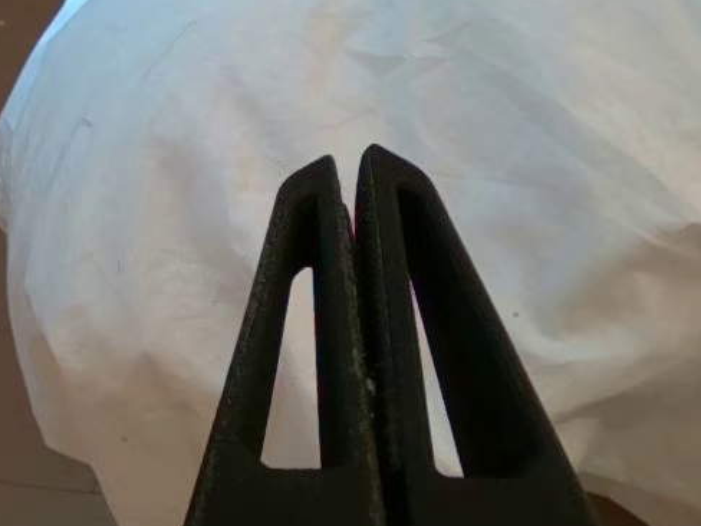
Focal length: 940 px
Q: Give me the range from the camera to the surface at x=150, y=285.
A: 40.5 centimetres.
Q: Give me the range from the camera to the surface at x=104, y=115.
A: 43.0 centimetres.
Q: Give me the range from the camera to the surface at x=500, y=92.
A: 38.7 centimetres.
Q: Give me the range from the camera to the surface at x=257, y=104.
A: 40.9 centimetres.
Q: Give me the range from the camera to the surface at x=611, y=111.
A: 37.2 centimetres.
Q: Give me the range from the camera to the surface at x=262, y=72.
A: 41.4 centimetres.
